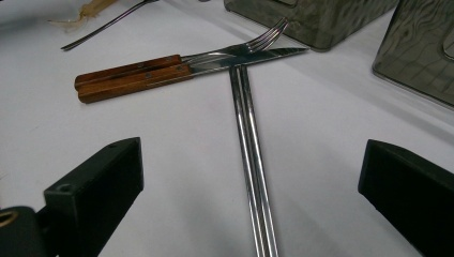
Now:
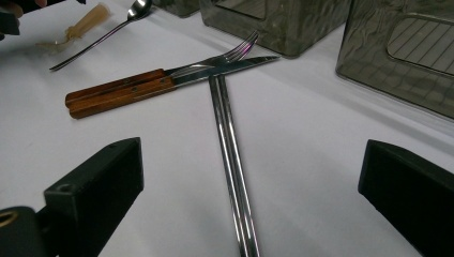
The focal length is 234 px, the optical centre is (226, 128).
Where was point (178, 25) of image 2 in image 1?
[197, 8]
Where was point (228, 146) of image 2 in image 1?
[249, 146]
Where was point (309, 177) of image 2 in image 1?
[341, 188]
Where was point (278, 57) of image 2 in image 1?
[307, 49]
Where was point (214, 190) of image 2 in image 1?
[231, 194]
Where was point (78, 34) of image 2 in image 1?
[92, 13]
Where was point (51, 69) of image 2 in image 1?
[63, 48]
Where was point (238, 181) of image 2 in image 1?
[258, 186]
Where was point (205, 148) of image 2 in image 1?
[222, 146]
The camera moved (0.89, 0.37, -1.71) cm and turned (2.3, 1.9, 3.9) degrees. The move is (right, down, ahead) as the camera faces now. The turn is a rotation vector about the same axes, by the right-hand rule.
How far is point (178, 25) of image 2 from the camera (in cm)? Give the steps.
Same point in image 1: (197, 8)
Lens distortion: small
Without the rotation = (197, 8) rotated by (-2.3, -1.9, -3.9) degrees = (182, 22)
Disparity in x = 182 − 178 = 4 px, too small to triangulate
Depth ≈ 32.2 cm
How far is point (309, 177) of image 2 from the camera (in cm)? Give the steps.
Same point in image 1: (341, 188)
Lens distortion: small
Without the rotation = (341, 188) rotated by (-2.3, -1.9, -3.9) degrees = (337, 189)
Disparity in x = 337 − 309 = 28 px
Pixels from centre = 337 − 226 = 111 px
Depth = (focal length × move right − pixels from centre × move ahead) / disparity = (234 × 0.89 − 111 × (-1.71)) / 28 = (208.26 − (-189.81)) / 28 = 398.07 / 28 = 14.2 cm
